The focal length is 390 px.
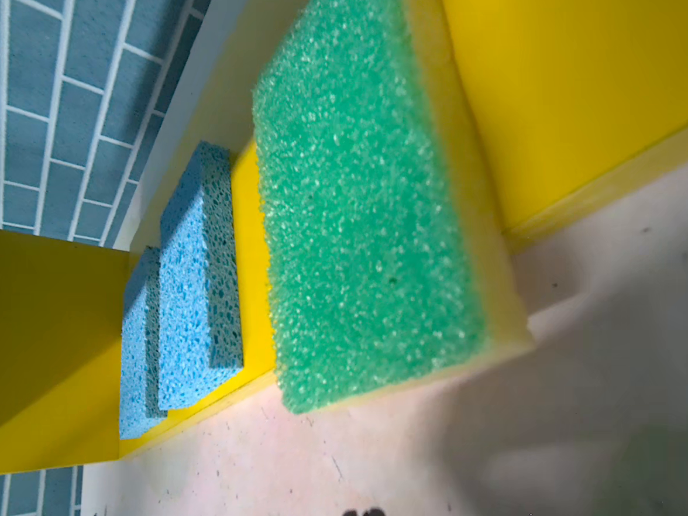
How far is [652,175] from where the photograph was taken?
75mm

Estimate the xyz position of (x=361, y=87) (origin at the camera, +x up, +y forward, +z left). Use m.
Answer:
(0.040, 0.106, -0.005)

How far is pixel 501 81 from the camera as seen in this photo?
0.097 metres

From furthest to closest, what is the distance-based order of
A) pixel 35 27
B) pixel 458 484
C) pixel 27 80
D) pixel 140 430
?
pixel 27 80 → pixel 35 27 → pixel 140 430 → pixel 458 484

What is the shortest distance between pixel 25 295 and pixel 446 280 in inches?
16.56

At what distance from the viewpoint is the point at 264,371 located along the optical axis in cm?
16.4

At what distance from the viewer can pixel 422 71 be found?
0.095m

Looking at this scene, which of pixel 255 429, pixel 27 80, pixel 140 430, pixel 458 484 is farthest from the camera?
pixel 27 80

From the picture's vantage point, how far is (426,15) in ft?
0.353

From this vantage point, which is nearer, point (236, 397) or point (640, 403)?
point (640, 403)

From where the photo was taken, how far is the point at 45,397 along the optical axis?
0.341m

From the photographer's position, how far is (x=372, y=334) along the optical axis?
3.45 inches

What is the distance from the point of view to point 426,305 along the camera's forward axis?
7.7 centimetres

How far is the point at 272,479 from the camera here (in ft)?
0.550

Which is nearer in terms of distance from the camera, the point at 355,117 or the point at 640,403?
the point at 640,403

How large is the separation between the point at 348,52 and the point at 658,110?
0.239 feet

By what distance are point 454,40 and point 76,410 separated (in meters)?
0.405

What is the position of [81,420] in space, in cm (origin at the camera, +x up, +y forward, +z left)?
(-13.7, 35.0, 23.5)

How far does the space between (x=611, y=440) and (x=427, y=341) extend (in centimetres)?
4.1

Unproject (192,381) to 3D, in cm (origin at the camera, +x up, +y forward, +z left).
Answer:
(-5.5, 18.3, 7.1)

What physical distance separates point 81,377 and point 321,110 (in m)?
0.369

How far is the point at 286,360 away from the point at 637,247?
88 millimetres

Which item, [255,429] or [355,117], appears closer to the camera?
[355,117]
